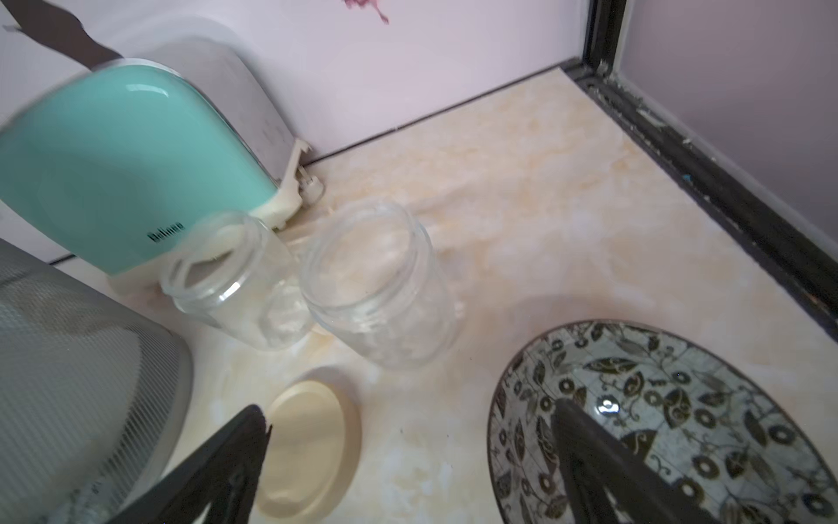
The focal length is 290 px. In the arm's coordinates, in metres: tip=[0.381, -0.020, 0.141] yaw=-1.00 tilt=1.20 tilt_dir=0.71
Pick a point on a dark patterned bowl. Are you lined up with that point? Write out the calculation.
Dark patterned bowl: at (671, 408)
Where the gripper would land, going straight down: (473, 471)
Gap right in the picture ≈ 0.113 m
Gap up in the picture ≈ 0.022 m
Picture right, in the arm's axes = (cos(yaw), sin(yaw)) = (cos(-1.00), sin(-1.00)) = (0.540, -0.841)
Picture up, in the arm's axes = (-sin(yaw), cos(yaw)) = (0.841, 0.540)
Move = gap right × picture right + gap up × picture up = 0.113 × (0.540, -0.841) + 0.022 × (0.841, 0.540) = (0.080, -0.083) m
Target = tip + move = (0.381, -0.020) + (0.080, -0.083) = (0.461, -0.103) m
Distance to move = √(0.080² + (-0.083)²) = 0.115 m
Lined up (within 0.02 m)? 0.115 ≥ 0.02, so no
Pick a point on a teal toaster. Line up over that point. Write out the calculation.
Teal toaster: at (122, 173)
Where the gripper would land, going straight down: (473, 471)
Gap right in the picture ≈ -0.297 m
Gap up in the picture ≈ 0.220 m
Picture right, in the arm's axes = (cos(yaw), sin(yaw)) = (cos(-1.00), sin(-1.00)) = (0.540, -0.841)
Picture up, in the arm's axes = (-sin(yaw), cos(yaw)) = (0.841, 0.540)
Move = gap right × picture right + gap up × picture up = -0.297 × (0.540, -0.841) + 0.220 × (0.841, 0.540) = (0.025, 0.369) m
Target = tip + move = (0.381, -0.020) + (0.025, 0.369) = (0.406, 0.349) m
Distance to move = √(0.025² + 0.369²) = 0.370 m
Lined up to begin with (within 0.02 m)? 0.370 ≥ 0.02, so no
